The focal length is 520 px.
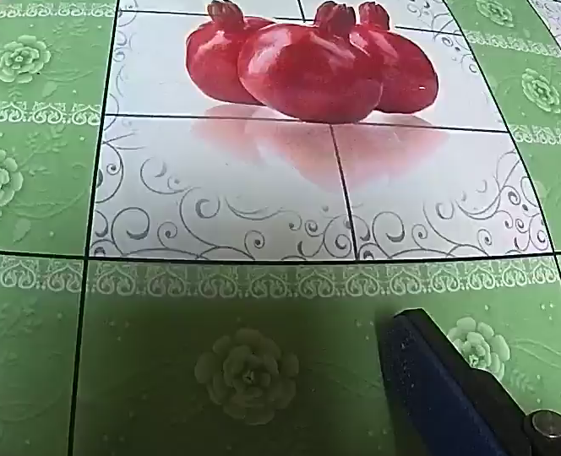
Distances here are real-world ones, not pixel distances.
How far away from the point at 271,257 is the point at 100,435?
0.192 ft

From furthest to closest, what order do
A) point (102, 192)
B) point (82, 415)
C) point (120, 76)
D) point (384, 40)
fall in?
point (384, 40) > point (120, 76) > point (102, 192) > point (82, 415)

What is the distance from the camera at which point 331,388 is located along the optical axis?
0.115 metres

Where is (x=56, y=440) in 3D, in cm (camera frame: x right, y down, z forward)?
(-4.5, 4.7, 9.7)

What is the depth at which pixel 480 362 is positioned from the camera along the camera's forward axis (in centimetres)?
12.5

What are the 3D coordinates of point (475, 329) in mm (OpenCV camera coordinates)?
(52, 27, 129)

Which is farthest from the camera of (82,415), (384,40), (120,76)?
(384,40)

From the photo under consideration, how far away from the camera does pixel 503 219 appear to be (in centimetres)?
14.9

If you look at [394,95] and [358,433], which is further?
[394,95]

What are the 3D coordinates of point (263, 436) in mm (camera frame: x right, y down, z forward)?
(-2, 45, 107)

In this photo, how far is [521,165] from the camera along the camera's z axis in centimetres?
16.2

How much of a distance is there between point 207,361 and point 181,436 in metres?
0.018

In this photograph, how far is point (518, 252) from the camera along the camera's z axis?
0.144 meters

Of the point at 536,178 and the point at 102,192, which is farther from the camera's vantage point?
the point at 536,178

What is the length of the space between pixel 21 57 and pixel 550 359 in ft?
0.606

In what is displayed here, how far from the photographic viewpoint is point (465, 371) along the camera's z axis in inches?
3.63

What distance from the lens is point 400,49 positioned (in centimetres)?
17.9

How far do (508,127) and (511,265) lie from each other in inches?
2.16

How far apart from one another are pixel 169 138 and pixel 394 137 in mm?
68

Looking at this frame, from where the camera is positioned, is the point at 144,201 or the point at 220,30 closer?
the point at 144,201

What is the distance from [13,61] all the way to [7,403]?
0.108m

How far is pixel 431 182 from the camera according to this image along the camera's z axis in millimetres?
150

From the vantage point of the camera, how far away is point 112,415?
4.03 inches
